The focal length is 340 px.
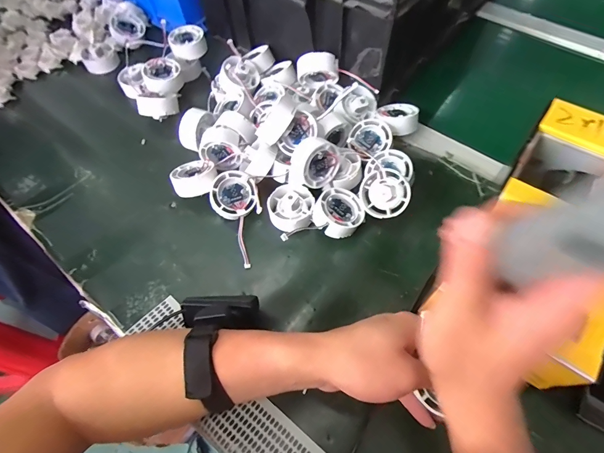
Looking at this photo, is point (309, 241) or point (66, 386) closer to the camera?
point (66, 386)

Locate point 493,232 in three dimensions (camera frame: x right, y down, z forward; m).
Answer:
(0.090, 0.003, 0.162)

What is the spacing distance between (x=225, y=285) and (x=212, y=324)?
87 mm

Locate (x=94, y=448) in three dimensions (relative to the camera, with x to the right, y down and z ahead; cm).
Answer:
(-56.0, 60.2, 93.2)

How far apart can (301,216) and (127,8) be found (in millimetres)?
536

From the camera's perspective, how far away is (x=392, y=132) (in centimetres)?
43.6

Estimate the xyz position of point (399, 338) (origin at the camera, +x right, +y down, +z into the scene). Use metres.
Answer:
(0.073, 0.085, 0.261)

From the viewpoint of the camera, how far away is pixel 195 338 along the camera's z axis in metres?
0.282

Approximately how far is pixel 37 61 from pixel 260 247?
1.752 feet

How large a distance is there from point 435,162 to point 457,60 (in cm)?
34.0

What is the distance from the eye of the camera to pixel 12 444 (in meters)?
0.244

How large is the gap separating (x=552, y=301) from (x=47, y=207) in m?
0.534

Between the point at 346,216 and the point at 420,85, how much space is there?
1.133ft

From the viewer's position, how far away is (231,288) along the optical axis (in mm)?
379

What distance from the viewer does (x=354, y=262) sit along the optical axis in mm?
392

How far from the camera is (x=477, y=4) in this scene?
0.614 metres

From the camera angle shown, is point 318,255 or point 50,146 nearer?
point 318,255

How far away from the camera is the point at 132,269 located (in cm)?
41.6

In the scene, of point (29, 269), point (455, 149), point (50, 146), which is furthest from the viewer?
point (29, 269)

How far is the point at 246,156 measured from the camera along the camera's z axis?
414 mm

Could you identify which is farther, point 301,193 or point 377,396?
point 301,193

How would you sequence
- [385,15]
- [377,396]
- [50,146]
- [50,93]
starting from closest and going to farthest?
[377,396] → [385,15] → [50,146] → [50,93]

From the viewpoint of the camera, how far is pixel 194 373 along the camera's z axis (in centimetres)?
26.8
